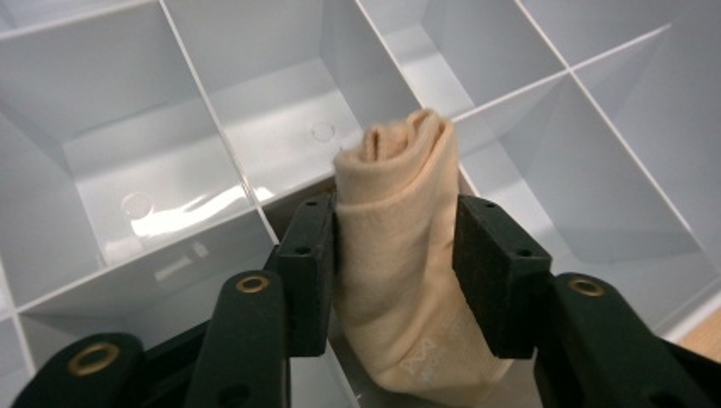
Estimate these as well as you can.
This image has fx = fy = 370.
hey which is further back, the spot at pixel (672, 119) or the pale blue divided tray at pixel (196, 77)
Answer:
the spot at pixel (672, 119)
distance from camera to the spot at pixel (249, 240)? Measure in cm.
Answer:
12.5 cm
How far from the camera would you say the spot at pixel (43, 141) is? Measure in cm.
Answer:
13.9 cm
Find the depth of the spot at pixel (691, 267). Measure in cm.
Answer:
11.9 cm
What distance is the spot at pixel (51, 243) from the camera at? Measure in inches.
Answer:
4.5 in
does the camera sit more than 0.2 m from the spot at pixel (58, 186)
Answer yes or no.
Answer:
no
